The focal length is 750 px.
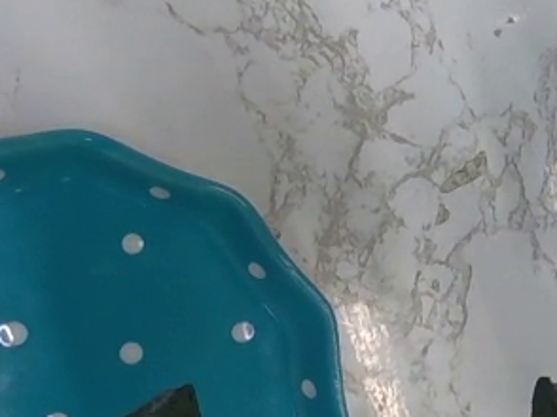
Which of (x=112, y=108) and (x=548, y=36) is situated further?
(x=548, y=36)

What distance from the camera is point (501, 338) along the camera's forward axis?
319 mm

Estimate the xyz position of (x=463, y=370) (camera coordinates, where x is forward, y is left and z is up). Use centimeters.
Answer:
(31.4, -8.1, -7.1)

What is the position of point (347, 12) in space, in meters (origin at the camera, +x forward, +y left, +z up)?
(0.315, -0.029, 0.079)

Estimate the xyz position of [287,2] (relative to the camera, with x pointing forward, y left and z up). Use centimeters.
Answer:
(31.0, -0.4, 8.1)

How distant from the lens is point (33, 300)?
24.9cm

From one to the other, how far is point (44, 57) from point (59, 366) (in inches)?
4.44

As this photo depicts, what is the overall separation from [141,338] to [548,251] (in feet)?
0.607

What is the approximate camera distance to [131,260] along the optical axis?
0.257 meters

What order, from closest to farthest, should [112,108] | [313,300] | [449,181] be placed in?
[313,300] < [112,108] < [449,181]

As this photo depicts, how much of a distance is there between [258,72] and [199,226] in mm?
77

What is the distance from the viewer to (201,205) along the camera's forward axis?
0.255m

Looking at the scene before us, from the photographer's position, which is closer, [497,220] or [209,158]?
[209,158]

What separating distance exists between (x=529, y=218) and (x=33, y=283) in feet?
0.681

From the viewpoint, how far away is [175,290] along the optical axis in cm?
26.0

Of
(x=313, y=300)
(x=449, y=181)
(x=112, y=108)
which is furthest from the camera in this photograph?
(x=449, y=181)

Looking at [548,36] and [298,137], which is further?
[548,36]

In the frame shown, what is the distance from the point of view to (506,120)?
327 mm

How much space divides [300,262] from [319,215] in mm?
21

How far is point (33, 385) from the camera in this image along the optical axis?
248mm

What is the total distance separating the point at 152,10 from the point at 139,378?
5.43 inches

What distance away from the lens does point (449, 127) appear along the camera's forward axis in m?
0.321

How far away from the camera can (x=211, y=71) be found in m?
0.301
